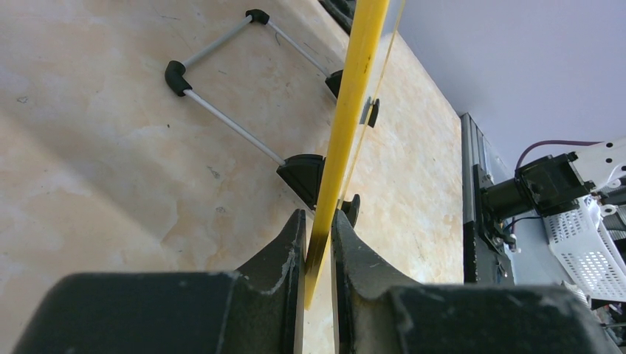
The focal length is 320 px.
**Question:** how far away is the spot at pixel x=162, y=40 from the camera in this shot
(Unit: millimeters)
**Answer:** 221 millimeters

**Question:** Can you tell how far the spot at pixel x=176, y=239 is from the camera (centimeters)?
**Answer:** 17 centimeters

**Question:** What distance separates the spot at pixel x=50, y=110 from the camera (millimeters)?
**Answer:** 155 millimeters

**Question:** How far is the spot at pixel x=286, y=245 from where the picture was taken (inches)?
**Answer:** 4 inches

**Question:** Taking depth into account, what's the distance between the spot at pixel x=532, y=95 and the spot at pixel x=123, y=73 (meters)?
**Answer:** 0.83 meters

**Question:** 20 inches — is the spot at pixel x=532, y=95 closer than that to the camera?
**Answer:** no

